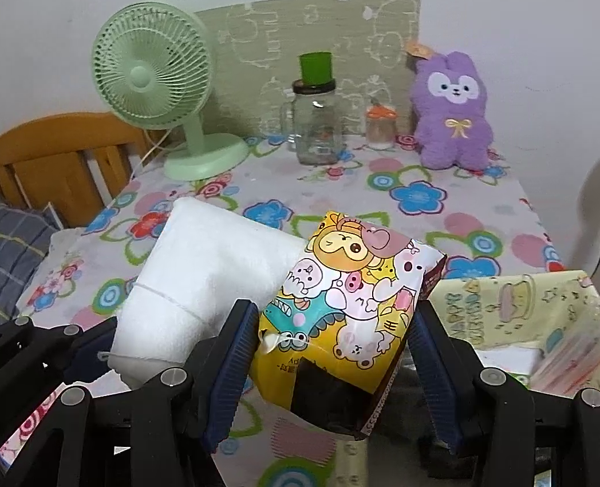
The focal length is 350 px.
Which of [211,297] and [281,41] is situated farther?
[281,41]

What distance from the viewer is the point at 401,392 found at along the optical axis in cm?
21.2

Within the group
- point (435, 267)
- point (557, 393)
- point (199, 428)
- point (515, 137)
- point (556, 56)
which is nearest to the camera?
point (199, 428)

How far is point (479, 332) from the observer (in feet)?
0.817

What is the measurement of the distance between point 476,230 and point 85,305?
512 millimetres

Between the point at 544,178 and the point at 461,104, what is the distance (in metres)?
0.341

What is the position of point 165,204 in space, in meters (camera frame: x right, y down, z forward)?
(-0.222, -0.061, 0.549)

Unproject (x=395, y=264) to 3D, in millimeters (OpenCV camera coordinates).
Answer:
(32, 7, 117)

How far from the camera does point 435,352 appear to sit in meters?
0.088

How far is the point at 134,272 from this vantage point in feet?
1.409

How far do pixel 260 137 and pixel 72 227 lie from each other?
28.80 inches

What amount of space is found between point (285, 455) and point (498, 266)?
0.301 m

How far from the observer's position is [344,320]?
11.2 centimetres

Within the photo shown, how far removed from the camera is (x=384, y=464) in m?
0.214

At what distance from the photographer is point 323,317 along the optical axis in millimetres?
113

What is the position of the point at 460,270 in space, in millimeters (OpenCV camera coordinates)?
(177, 32, 365)

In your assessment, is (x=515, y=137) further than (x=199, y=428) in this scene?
Yes

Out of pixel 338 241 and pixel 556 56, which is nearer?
pixel 338 241

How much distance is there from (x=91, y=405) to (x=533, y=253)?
451 mm

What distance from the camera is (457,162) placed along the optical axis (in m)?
0.530

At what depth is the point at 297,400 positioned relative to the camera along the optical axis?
0.106 m

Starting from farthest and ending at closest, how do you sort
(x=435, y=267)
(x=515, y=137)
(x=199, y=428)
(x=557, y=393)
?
(x=515, y=137) > (x=557, y=393) > (x=435, y=267) > (x=199, y=428)

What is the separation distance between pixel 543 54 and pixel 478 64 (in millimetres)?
144
